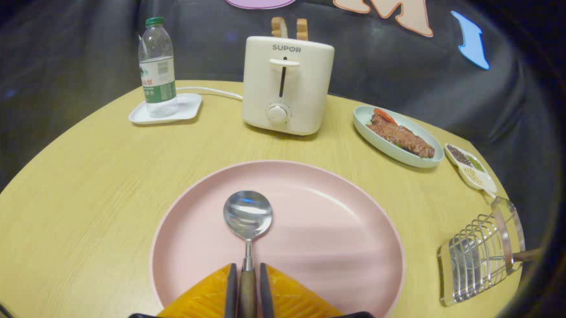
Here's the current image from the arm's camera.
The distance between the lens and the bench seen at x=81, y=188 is 18 centimetres.
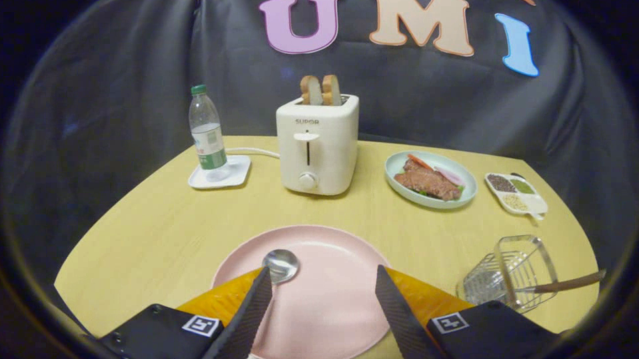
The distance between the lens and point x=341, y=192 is 38 centimetres.
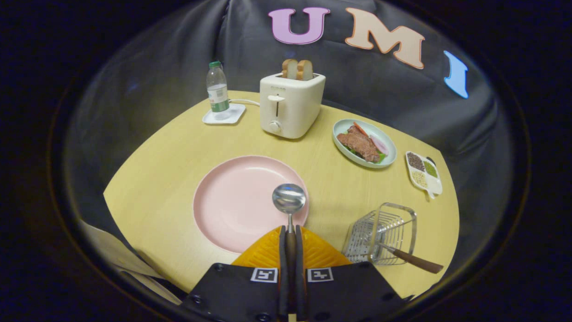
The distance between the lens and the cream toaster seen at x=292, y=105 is 31 centimetres.
